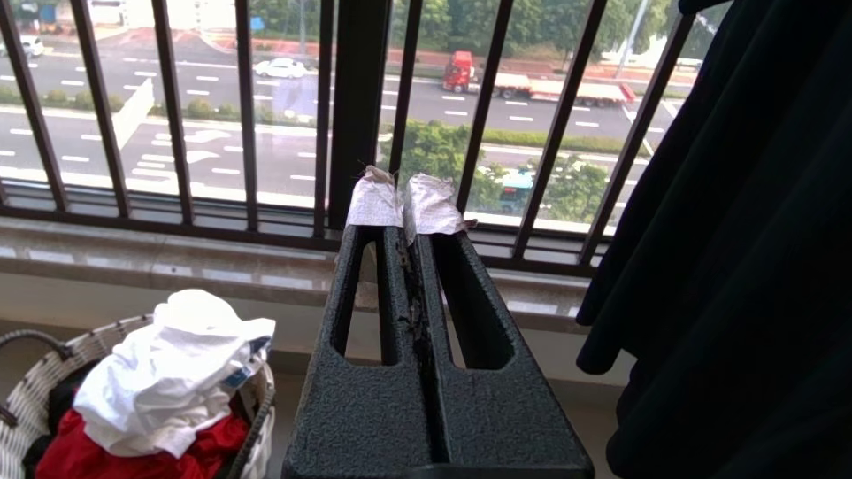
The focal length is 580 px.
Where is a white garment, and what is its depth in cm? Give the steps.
Pixel: (158, 389)
Endpoints: (104, 447), (236, 314)
Apparent span = √((236 - 104)² + (447 - 314)²) = 187 px
Actual span ≈ 24.3 cm
Depth = focal length · actual span / apparent span = 580 · 24.3 / 187 = 75.4 cm
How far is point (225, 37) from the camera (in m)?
0.919
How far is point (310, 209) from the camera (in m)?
1.159
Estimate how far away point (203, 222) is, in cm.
113.3
